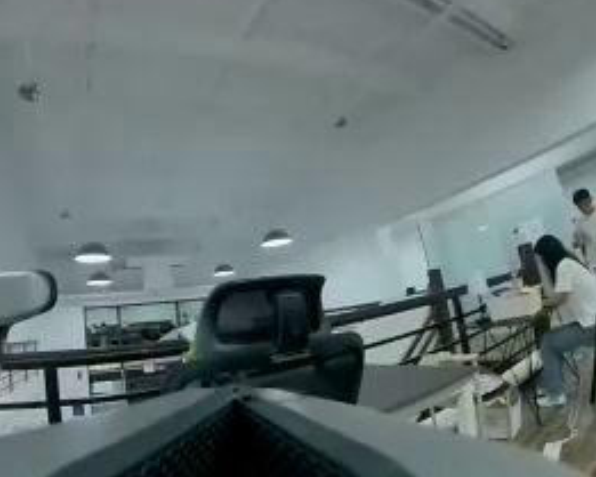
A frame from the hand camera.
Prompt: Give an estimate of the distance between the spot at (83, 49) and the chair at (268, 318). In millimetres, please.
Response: 2784

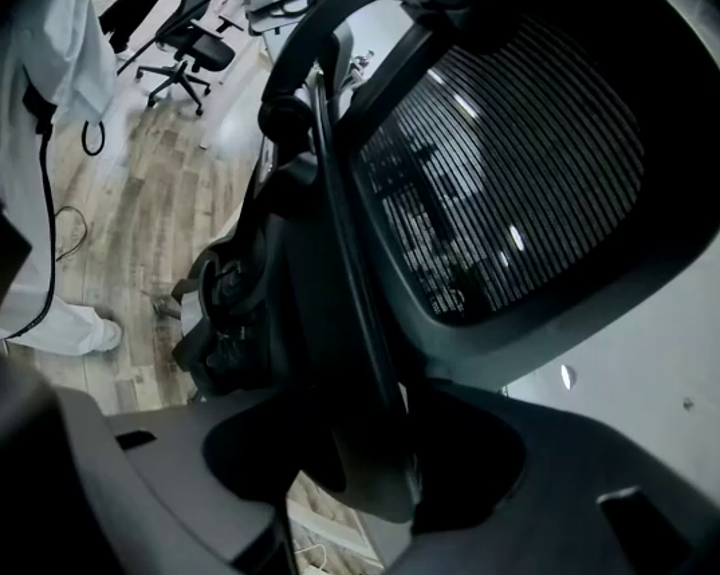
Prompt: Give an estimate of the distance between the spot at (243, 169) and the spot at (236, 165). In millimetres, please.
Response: 58

